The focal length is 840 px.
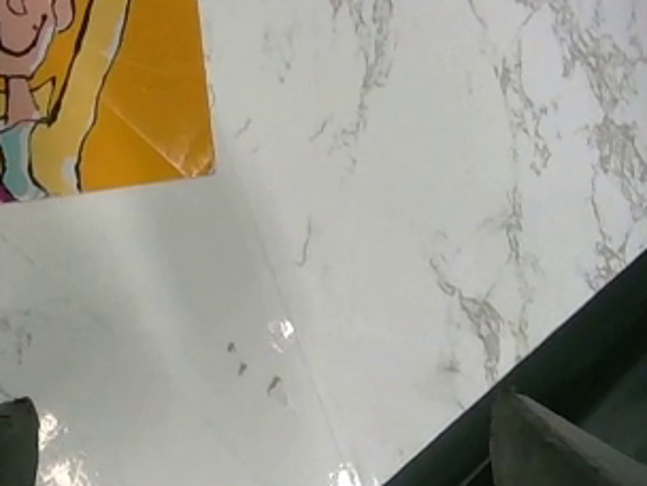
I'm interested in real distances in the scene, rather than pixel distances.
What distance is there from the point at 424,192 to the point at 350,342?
2.07 inches

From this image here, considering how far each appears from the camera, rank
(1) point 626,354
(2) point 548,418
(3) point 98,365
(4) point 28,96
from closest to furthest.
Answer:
1. (2) point 548,418
2. (4) point 28,96
3. (3) point 98,365
4. (1) point 626,354

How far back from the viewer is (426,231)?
0.259m

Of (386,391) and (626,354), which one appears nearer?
(386,391)

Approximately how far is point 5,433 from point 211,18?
119 mm

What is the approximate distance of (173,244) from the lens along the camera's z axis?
200 millimetres

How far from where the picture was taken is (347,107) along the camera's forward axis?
23.7cm

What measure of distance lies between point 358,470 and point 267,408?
0.133 feet

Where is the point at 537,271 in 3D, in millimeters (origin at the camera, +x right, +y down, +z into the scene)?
(74, 11, 297)

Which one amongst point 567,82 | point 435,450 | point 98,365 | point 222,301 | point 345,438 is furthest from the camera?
point 567,82

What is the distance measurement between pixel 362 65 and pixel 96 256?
9.7 centimetres

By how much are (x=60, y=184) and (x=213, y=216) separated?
0.176ft

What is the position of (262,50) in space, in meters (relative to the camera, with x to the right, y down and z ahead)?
(-0.016, -0.049, 0.217)

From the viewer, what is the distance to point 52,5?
0.158 m

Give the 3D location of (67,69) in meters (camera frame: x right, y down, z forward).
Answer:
(-0.049, -0.033, 0.160)

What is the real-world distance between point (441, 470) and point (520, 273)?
2.84 inches

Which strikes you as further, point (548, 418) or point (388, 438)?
point (388, 438)

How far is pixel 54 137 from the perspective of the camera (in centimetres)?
15.9

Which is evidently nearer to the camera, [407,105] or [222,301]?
[222,301]

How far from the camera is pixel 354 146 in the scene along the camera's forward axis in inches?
9.40

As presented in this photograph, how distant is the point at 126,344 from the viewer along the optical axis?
192 millimetres

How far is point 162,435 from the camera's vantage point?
7.81 inches

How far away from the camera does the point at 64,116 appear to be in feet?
0.524
